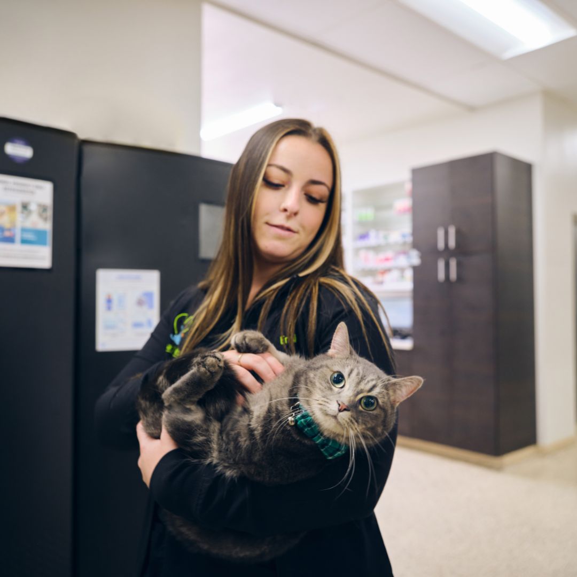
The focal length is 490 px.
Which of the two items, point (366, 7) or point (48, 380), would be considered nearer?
point (48, 380)

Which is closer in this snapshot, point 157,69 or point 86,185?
point 86,185

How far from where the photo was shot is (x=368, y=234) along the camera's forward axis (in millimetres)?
5375

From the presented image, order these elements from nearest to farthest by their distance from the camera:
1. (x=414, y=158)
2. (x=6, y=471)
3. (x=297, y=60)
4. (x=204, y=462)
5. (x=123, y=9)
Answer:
(x=204, y=462)
(x=6, y=471)
(x=123, y=9)
(x=297, y=60)
(x=414, y=158)

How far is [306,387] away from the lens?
778 millimetres

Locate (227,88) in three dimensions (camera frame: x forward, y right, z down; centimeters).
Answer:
(428, -54, -176)

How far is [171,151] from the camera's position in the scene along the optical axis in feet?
6.82

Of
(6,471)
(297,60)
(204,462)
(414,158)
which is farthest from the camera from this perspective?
(414,158)

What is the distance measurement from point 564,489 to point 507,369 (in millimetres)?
928

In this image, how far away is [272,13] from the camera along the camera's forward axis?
3195mm

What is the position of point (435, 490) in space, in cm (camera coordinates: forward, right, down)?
(346, 104, 143)

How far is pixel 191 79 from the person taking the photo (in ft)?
10.1

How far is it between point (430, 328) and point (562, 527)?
1782 millimetres

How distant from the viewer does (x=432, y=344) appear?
4250 mm

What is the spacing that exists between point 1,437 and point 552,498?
11.0 ft

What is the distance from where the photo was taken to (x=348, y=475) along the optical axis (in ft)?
2.31

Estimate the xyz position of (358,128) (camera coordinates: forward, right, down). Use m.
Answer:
(5.49, 0.79, -1.80)

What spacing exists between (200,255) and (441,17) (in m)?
2.42

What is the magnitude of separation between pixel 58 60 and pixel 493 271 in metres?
3.30

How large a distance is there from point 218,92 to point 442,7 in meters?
2.04

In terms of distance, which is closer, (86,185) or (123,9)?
(86,185)

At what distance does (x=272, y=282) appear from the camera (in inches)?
37.7

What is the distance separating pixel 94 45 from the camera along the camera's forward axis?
2.69 metres
